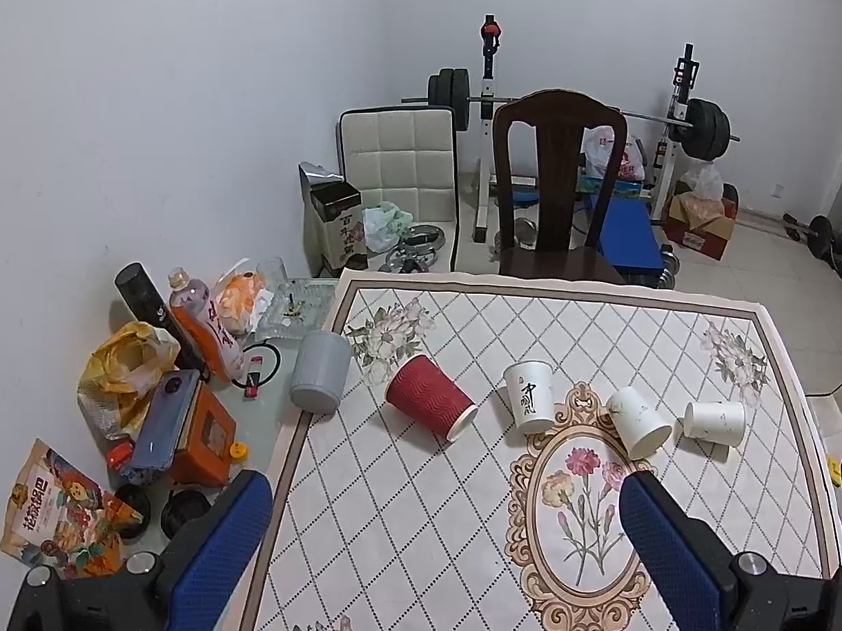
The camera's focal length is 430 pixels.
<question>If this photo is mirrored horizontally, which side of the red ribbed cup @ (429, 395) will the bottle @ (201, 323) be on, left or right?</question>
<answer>Right</answer>
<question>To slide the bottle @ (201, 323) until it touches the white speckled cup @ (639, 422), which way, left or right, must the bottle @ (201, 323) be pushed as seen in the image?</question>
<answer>Right</answer>
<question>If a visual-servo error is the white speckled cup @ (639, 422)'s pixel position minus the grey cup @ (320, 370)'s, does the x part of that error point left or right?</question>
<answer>Right</answer>
